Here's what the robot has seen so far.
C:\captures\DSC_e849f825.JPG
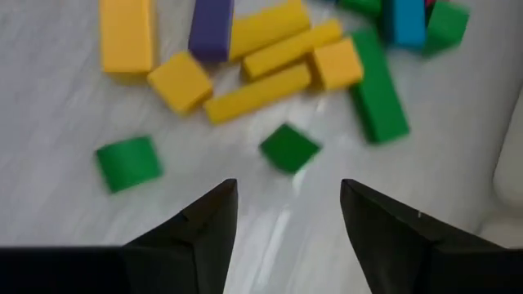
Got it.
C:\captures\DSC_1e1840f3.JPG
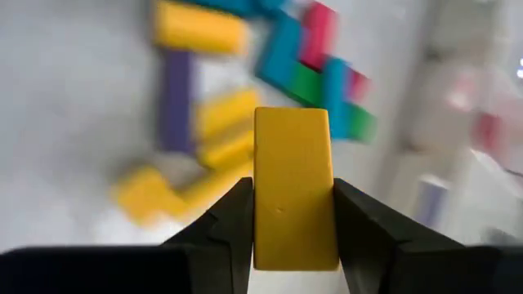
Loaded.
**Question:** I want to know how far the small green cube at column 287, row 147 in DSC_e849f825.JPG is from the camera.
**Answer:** Roughly 189 mm from the viewpoint.

